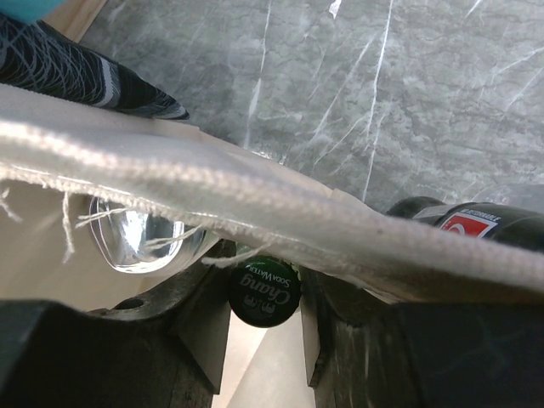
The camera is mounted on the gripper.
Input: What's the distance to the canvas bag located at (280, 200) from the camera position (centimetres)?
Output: About 5.9 cm
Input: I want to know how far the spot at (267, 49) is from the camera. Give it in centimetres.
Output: About 28.2 cm
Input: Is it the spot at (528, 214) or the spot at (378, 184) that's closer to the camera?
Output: The spot at (528, 214)
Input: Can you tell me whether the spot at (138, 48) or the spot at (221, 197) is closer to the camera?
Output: The spot at (221, 197)
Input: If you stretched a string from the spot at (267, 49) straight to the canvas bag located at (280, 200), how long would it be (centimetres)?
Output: About 25.8 cm
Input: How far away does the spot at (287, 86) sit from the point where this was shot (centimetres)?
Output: About 28.3 cm
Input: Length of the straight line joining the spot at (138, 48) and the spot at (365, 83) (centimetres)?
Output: About 19.8 cm
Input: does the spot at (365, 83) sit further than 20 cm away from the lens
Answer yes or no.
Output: Yes
